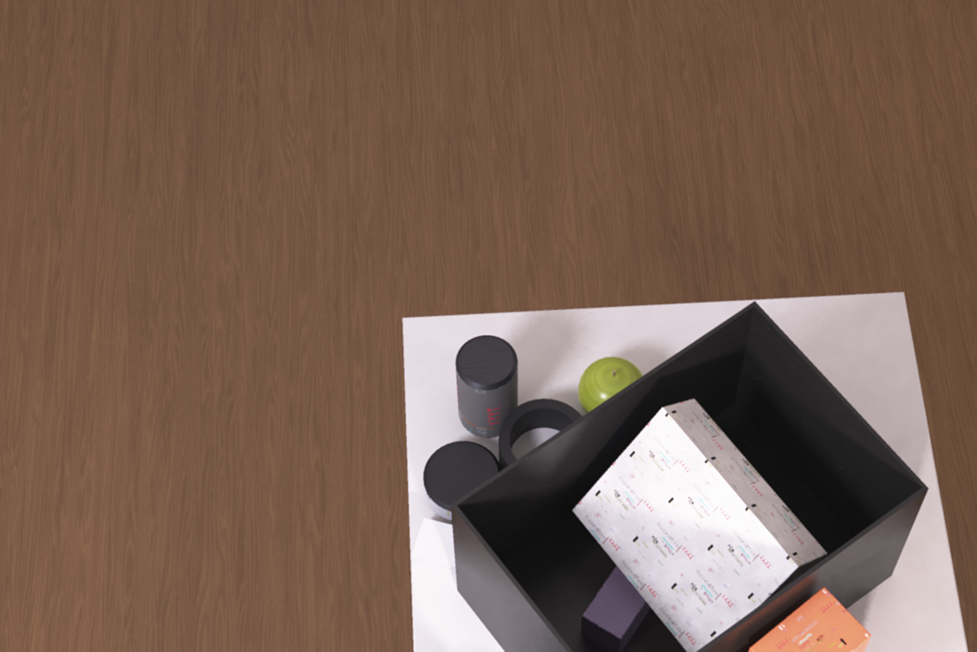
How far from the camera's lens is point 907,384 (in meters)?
2.212

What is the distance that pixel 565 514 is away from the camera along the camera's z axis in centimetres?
212.2

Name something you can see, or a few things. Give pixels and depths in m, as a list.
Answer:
- box [695, 526]: 1.959 m

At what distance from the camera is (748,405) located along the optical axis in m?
2.167

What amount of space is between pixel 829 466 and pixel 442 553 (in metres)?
0.416

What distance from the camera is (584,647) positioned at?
206.3 cm

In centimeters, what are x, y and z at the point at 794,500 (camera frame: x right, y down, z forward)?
(33.1, 18.8, 214.2)

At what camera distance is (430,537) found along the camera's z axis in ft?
6.905

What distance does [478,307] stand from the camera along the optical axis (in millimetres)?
3092

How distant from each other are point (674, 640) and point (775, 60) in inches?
59.00

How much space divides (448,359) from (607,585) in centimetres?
34.5

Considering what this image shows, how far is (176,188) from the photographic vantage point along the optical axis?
3.210m

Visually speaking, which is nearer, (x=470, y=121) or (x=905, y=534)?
(x=905, y=534)

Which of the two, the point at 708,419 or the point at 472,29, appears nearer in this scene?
the point at 708,419

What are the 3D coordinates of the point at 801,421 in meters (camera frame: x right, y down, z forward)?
(0.326, 0.100, 2.071)

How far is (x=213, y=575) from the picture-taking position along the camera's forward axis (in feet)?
9.442

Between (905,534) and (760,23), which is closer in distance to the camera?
(905,534)

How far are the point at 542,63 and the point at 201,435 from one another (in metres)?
0.866
